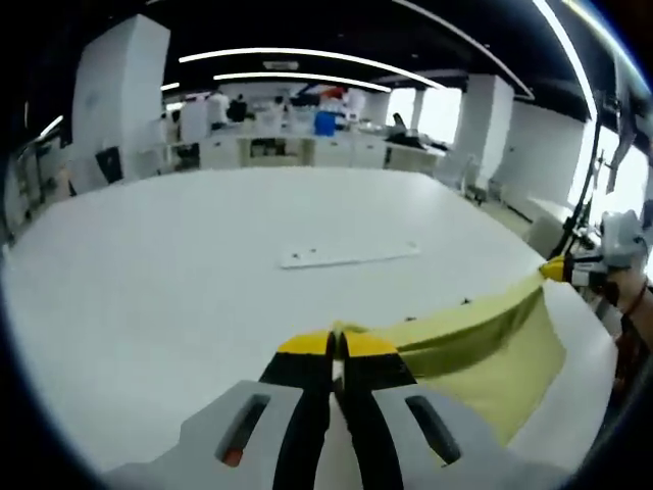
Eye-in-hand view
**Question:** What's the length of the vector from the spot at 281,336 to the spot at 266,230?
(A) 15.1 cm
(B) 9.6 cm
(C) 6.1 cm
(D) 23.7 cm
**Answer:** D

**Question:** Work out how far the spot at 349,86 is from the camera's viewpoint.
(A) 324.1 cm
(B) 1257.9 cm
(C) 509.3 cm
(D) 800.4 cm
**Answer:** C

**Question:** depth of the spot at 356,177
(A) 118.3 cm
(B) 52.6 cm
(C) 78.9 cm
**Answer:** C

